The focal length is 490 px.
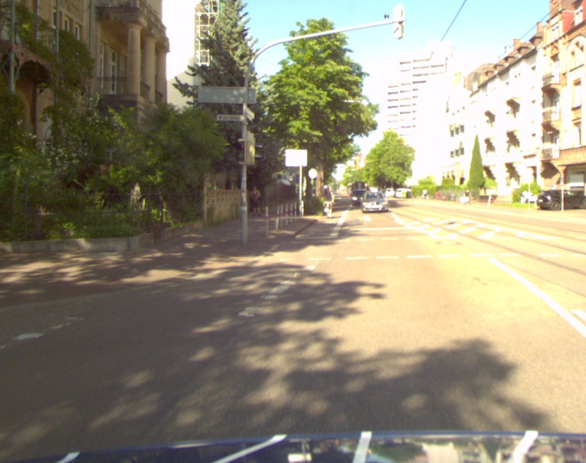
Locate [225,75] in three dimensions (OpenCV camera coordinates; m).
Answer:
(-3.41, -8.46, 26.66)

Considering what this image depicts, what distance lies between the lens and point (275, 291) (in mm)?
8257

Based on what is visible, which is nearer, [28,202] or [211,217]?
[28,202]

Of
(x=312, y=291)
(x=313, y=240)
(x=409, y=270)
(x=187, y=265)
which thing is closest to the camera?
(x=312, y=291)

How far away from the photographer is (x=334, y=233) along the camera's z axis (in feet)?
61.3

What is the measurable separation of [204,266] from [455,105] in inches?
2873

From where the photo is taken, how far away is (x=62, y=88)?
16.3 meters

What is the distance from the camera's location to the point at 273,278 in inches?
375

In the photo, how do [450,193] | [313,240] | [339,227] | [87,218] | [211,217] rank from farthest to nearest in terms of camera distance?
[450,193]
[339,227]
[211,217]
[313,240]
[87,218]

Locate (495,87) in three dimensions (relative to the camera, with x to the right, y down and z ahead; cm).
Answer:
(2587, -1807, 5722)

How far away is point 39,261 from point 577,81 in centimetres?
4196

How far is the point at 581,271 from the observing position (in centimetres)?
885

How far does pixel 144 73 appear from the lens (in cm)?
2490

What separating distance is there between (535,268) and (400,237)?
663 cm

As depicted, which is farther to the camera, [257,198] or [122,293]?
[257,198]

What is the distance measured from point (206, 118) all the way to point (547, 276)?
53.7 feet

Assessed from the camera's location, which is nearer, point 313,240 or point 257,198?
point 313,240

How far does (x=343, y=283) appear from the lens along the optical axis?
857 cm

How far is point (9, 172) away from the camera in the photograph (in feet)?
39.4

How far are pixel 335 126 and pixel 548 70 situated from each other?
73.2 feet

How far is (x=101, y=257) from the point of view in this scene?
11.8m

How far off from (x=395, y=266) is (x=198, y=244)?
627 centimetres

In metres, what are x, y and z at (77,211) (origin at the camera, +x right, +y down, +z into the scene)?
(-5.51, -0.59, 13.99)
